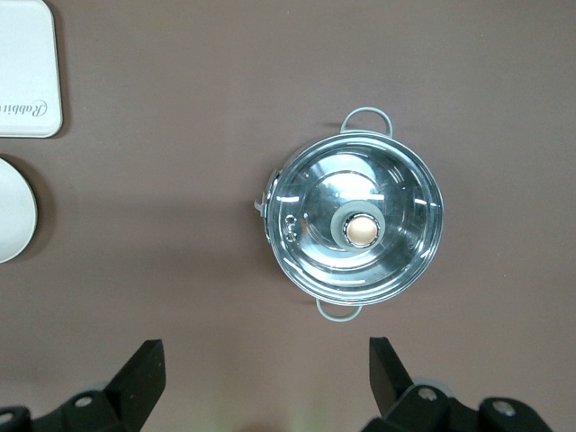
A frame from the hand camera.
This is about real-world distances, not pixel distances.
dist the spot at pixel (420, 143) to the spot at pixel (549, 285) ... 354 millimeters
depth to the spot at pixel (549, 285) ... 624 millimeters
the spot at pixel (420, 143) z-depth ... 587 millimeters
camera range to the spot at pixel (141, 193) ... 612 millimeters
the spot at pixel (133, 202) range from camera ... 615 millimeters
